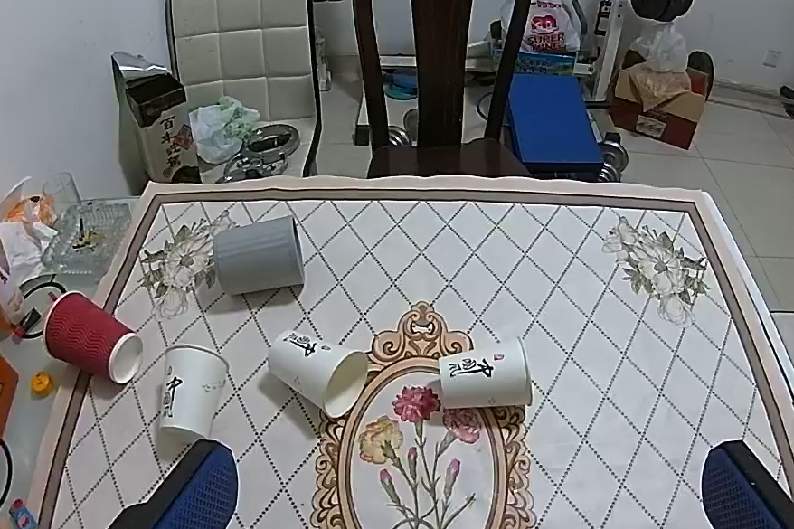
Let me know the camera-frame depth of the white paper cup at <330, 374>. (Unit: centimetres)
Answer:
Approximately 51.0 centimetres.
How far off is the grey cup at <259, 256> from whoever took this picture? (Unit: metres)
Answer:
It's 0.602 metres away.
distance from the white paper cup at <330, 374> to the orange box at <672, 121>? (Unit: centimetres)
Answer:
About 203.9 centimetres apart.
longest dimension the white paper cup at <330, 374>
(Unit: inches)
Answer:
Around 4.1 inches long.
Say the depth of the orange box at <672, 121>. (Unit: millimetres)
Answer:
About 2134 millimetres from the camera.
